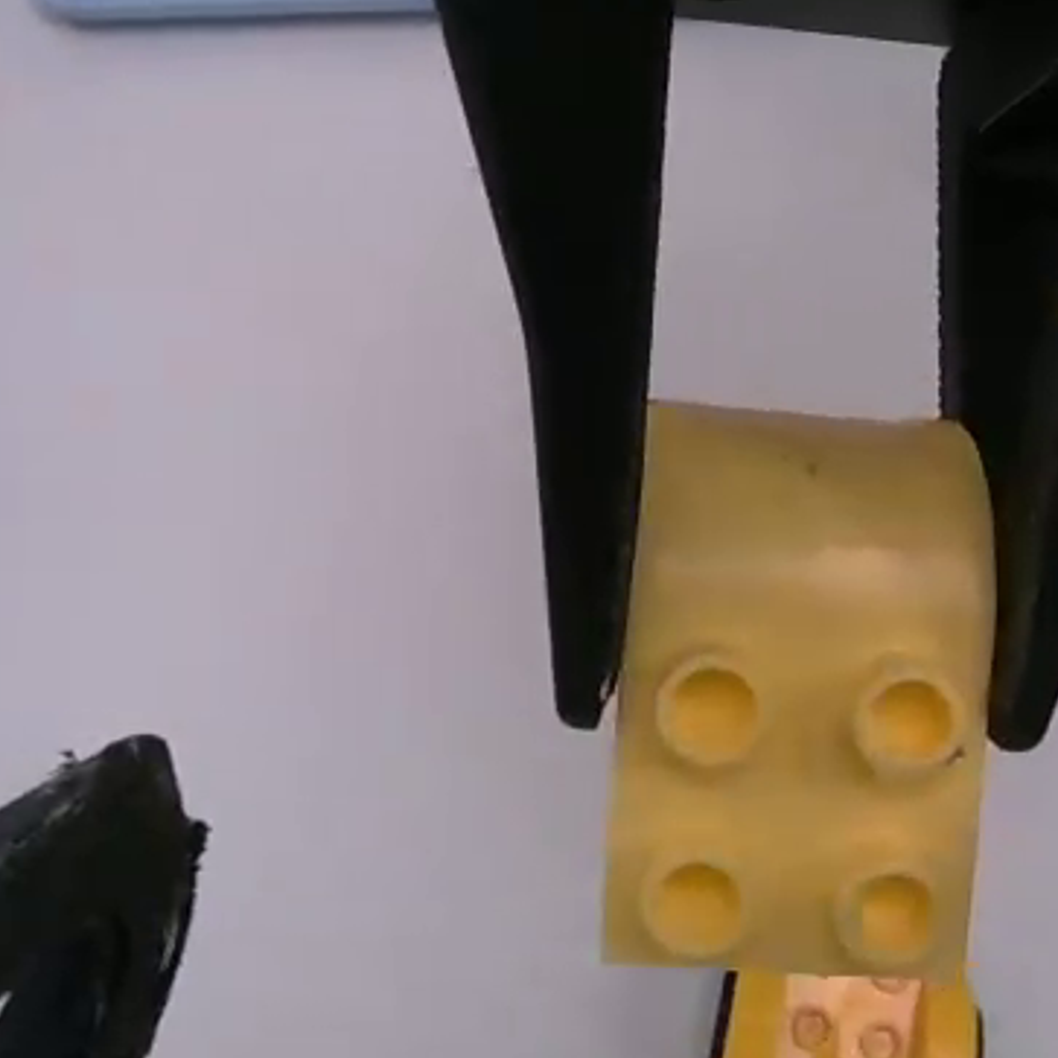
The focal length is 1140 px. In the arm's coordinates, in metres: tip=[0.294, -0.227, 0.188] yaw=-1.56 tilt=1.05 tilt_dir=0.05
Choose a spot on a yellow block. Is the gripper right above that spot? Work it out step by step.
Yellow block: at (808, 680)
Spot straight below the gripper: (707, 808)
Error right in the image ≈ 0.009 m
Error up in the image ≈ 0.009 m
Image right, in the arm's axes = (cos(yaw), sin(yaw)) = (cos(-1.56), sin(-1.56)) = (0.011, -1.000)
Image up, in the arm's axes = (-sin(yaw), cos(yaw)) = (1.000, 0.011)
Move = error right × image right + error up × image up = 0.009 × (0.011, -1.000) + 0.009 × (1.000, 0.011) = (0.009, -0.009) m
Target = tip + move = (0.294, -0.227) + (0.009, -0.009) = (0.303, -0.236) m
Distance to move = √(0.009² + (-0.009)²) = 0.013 m
Lined up (within 0.02 m)? 0.013 < 0.02, so yes
